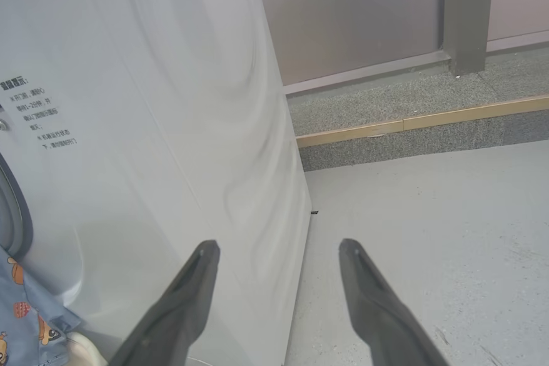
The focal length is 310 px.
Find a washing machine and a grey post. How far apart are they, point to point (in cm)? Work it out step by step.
Washing machine: at (85, 99), depth ≈ 18.6 cm
Grey post: at (472, 2), depth ≈ 79.8 cm
Difference across the image ≈ 78.9 cm
Depth difference = 79.8 − 18.6 = 61.2 cm
Total distance = √(difference across the image² + depth difference²) = √(78.9² + 61.2²) = 99.9 cm
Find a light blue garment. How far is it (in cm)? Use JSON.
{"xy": [10, 324], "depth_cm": 34.8}
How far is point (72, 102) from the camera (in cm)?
18.4
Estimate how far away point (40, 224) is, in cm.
30.1
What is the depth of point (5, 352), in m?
0.346
